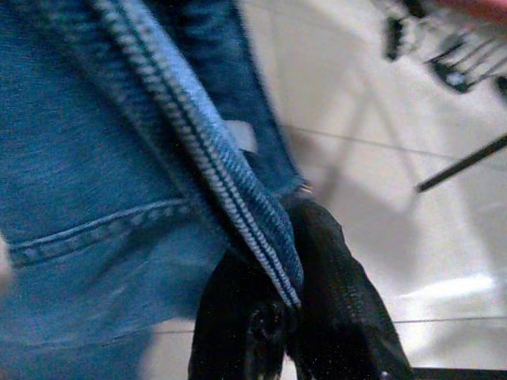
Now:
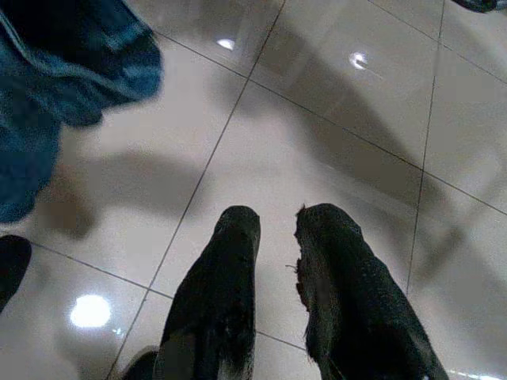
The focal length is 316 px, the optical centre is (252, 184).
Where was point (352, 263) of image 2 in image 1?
on the gripper
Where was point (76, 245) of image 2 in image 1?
out of view
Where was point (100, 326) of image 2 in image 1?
out of view
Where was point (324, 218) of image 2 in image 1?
on the gripper
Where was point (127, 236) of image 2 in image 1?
out of view
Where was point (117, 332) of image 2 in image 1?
out of view
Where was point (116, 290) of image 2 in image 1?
out of view
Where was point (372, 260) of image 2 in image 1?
on the gripper
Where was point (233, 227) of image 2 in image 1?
on the gripper
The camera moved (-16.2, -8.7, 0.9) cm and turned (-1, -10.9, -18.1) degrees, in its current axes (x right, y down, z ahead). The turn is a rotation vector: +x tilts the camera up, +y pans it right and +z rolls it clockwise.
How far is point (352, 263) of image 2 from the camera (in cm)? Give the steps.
Match in image 1: it moves with the camera, so can't triangulate
Estimated depth ≈ 6.7 cm
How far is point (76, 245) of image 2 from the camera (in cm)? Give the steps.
Match in image 1: out of view, so can't triangulate
Estimated depth ≈ 59.7 cm
